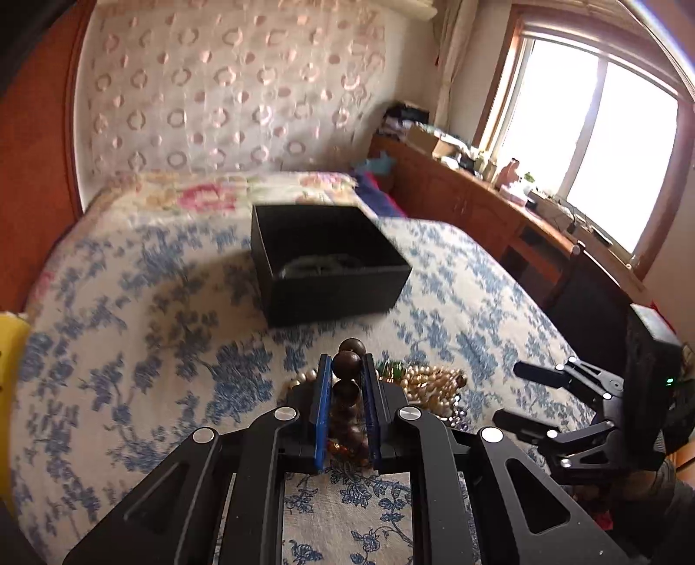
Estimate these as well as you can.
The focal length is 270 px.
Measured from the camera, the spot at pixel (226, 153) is 164.5 centimeters away.
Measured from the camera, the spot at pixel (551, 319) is 72.2 centimeters away.
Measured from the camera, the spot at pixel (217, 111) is 138.9 centimeters away.
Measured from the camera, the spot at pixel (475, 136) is 158.7 centimeters away.
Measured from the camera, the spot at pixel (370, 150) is 207.9 centimeters away.
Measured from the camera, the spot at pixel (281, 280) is 18.8 centimeters away.
